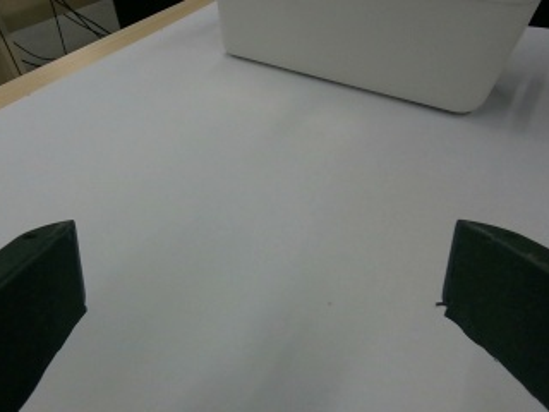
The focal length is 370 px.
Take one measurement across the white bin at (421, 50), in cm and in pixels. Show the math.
Real span ≈ 24.4 cm
Edges: (239, 56), (508, 56)
Span in pixels = 508 − 239 = 269 px
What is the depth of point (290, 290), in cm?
21.0
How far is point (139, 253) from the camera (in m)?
0.233
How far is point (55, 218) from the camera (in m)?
0.256
